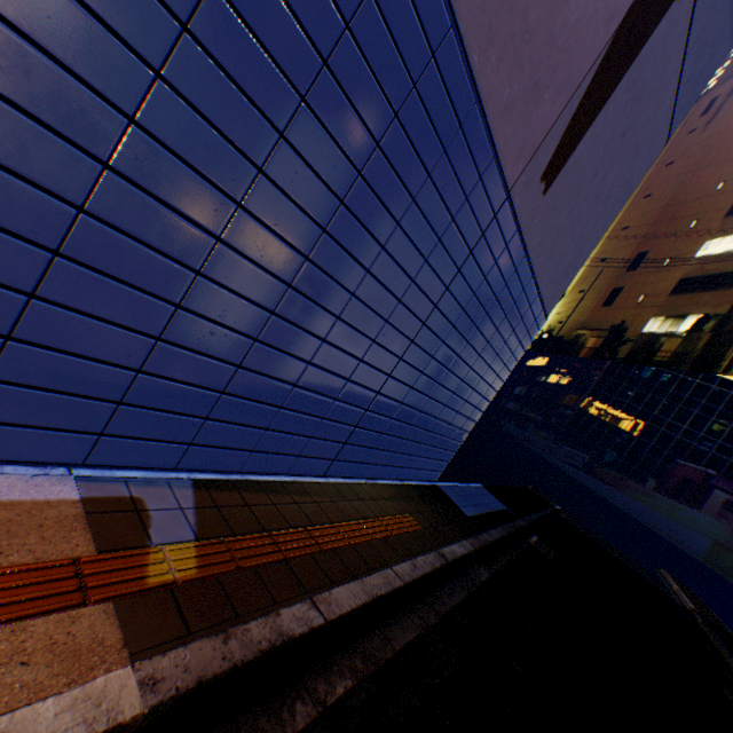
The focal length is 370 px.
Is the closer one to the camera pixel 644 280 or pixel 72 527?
pixel 72 527

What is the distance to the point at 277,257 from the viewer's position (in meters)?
2.95

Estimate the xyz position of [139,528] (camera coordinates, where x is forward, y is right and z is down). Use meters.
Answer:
(2.54, -1.58, 1.12)

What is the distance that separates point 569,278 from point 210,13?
8.02 meters

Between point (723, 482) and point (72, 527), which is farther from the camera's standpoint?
point (723, 482)

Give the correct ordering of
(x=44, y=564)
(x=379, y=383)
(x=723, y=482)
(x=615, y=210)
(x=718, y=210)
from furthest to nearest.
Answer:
(x=723, y=482) > (x=718, y=210) > (x=615, y=210) > (x=379, y=383) > (x=44, y=564)

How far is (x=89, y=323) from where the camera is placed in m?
2.29

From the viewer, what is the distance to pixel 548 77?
4.16 m

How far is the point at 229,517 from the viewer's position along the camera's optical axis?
3.21 metres

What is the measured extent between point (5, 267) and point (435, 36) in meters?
3.40

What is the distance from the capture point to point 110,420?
268 cm

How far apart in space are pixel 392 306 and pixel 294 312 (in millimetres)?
1336

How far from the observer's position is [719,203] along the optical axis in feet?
88.9

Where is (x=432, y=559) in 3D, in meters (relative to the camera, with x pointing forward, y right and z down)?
(4.81, 0.86, 2.53)

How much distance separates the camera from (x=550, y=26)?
12.4ft

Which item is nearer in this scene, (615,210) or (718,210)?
(615,210)

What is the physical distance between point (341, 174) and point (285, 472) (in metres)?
3.28

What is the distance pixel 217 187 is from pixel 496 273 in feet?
14.2

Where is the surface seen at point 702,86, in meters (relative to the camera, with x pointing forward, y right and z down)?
(7.73, 7.09, -5.90)

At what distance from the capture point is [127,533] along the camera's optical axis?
246 centimetres

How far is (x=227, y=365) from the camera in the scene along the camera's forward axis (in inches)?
123

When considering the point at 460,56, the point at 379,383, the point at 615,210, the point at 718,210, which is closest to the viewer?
the point at 460,56

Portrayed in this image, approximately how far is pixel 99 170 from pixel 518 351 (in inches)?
303
